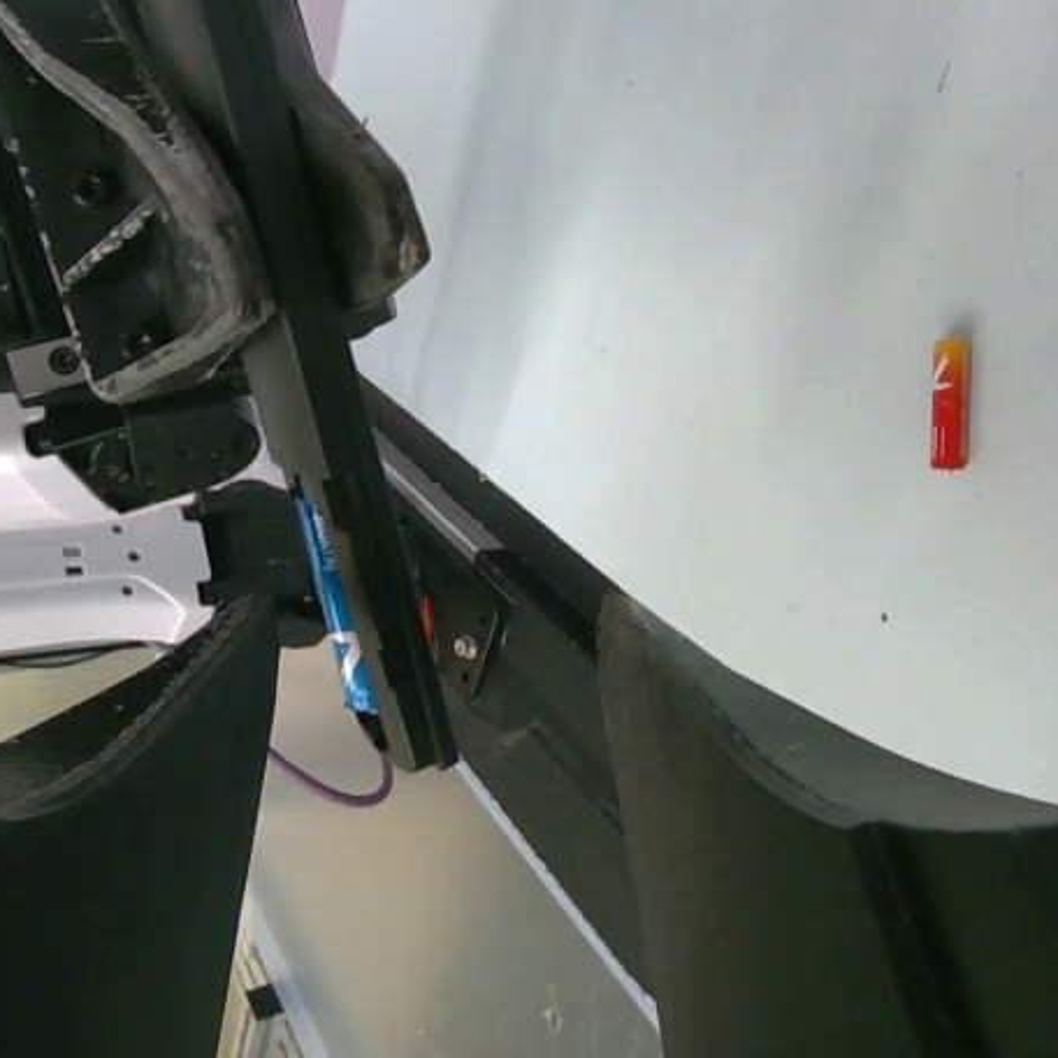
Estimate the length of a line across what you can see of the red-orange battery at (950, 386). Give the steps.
True size ≈ 4.3 cm
Opposite edges: (950, 339), (950, 469)
Size in pixels = 469 - 339 = 130 px
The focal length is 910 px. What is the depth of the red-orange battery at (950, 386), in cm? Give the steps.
Distance = focal length · true size / size in pixels = 910 · 4.3 / 130 = 30.1 cm
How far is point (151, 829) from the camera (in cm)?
8.5
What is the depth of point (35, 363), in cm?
18.3
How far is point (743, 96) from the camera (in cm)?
36.6
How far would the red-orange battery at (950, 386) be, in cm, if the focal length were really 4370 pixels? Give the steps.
Distance = focal length · true size / size in pixels = 4370 · 4.3 / 130 = 144.5 cm
